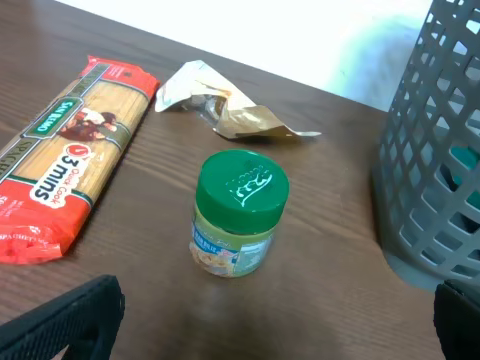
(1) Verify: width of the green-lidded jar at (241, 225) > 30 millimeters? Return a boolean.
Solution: True
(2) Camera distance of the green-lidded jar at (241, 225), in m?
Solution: Around 0.216 meters
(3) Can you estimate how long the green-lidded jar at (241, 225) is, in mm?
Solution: Around 101 millimeters
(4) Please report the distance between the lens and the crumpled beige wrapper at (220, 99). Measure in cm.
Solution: Around 40.4 centimeters
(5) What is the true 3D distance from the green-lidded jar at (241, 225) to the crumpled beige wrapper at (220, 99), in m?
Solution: Around 0.234 meters
